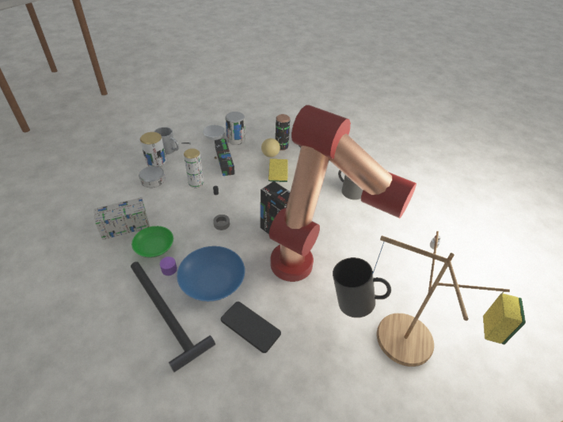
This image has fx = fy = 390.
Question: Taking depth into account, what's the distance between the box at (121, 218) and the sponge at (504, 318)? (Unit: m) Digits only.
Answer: 0.98

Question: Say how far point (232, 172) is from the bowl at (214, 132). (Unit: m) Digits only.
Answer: 0.28

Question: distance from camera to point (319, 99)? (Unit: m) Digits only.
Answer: 1.81

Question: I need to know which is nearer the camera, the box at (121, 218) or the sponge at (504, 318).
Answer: sponge

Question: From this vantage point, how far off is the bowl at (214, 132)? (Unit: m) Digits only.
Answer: 1.57

